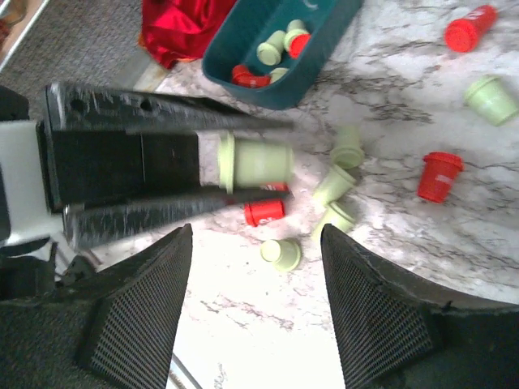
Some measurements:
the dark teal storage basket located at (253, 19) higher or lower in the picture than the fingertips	higher
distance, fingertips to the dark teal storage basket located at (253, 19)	44.3cm
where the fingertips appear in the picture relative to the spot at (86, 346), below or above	above
